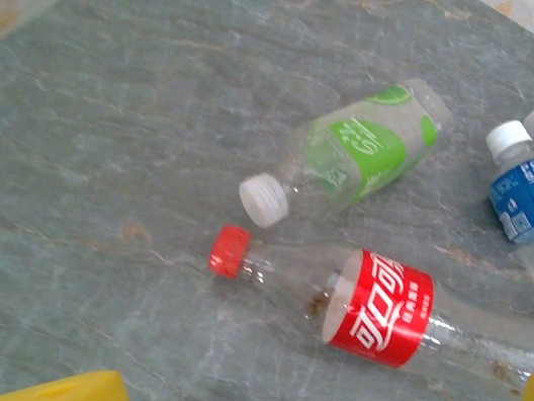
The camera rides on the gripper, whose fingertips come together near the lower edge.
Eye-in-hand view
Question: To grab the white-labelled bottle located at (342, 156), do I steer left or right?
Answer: right

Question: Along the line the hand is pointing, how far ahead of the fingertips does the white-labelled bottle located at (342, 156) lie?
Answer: 18.1 centimeters

